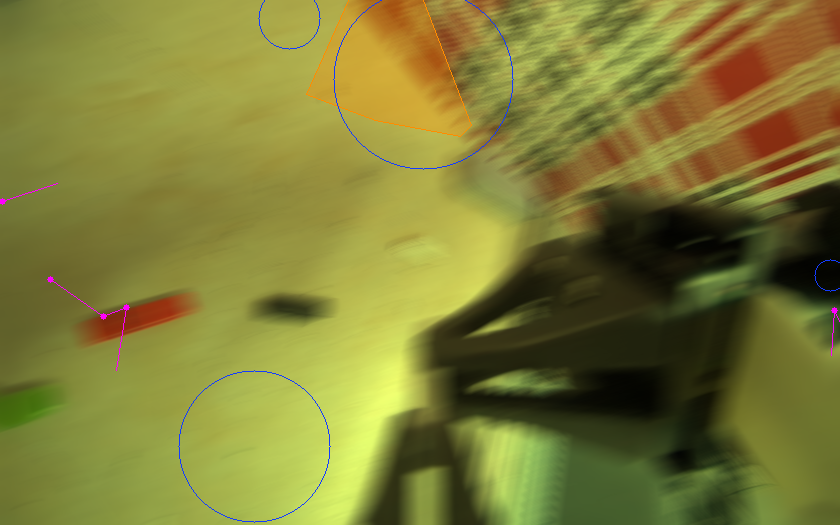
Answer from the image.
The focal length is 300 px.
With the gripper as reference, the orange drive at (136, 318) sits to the left.
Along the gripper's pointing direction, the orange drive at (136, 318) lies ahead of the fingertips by 12 cm.
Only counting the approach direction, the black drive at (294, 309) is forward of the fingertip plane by 17 cm.
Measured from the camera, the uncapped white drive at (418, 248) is 40 cm away.
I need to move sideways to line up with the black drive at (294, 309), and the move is 13 cm left.
